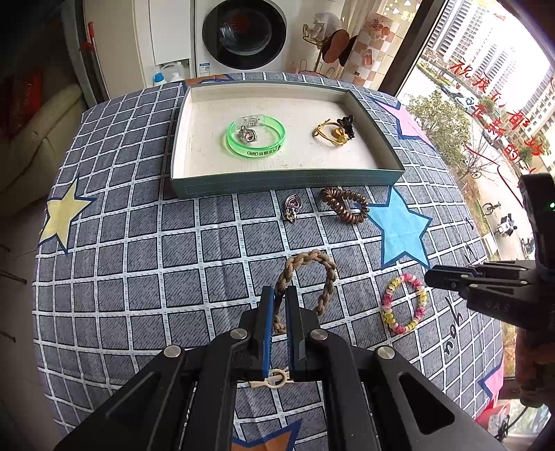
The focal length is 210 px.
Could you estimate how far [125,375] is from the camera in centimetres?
13.7

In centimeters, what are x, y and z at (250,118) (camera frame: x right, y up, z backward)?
(-4.0, 16.4, -26.2)

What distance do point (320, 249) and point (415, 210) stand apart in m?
0.175

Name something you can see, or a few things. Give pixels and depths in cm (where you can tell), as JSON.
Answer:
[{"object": "green bangle", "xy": [257, 138]}, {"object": "checked tablecloth", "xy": [138, 243], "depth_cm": 19.3}, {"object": "coiled brown hair tie", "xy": [346, 204]}, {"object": "braided rope bracelet", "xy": [309, 278]}, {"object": "small metal charm", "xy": [293, 208], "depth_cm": 22.9}, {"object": "teal tray", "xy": [288, 182], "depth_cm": 23.3}]

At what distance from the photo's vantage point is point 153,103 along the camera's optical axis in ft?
0.947

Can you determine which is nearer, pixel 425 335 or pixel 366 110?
pixel 425 335

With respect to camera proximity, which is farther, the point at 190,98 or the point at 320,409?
the point at 190,98

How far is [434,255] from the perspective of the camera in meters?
0.246

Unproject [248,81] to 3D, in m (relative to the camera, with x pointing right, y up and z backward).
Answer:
(-0.051, 0.261, -0.285)

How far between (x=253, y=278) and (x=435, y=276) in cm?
17.7

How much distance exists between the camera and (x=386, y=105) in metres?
0.401

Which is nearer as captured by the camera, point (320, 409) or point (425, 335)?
point (320, 409)

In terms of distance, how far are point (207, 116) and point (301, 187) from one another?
19.0cm

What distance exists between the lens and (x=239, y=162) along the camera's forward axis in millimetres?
248

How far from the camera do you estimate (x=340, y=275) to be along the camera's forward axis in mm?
214

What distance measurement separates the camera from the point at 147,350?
15.3 cm

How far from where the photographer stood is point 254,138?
25.3 centimetres

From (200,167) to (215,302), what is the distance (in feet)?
0.522
